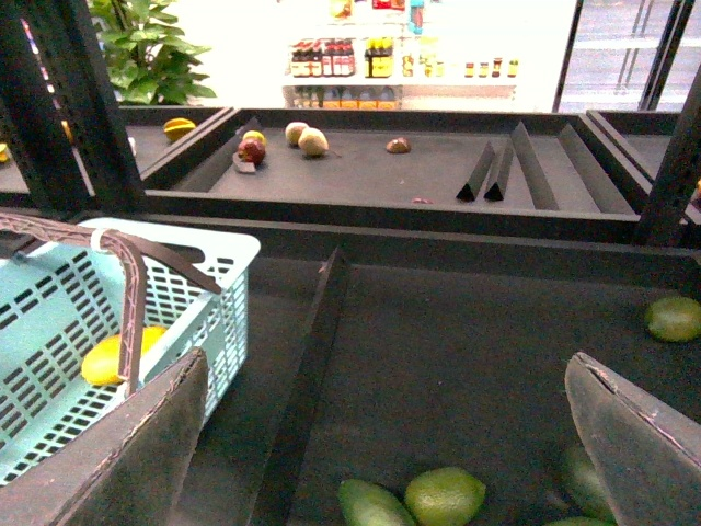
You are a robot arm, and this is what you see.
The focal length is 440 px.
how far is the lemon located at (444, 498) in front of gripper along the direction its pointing 0.180 meters
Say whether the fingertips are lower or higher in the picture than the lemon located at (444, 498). higher
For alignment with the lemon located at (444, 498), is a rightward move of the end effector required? yes
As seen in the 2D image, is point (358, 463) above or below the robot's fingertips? below
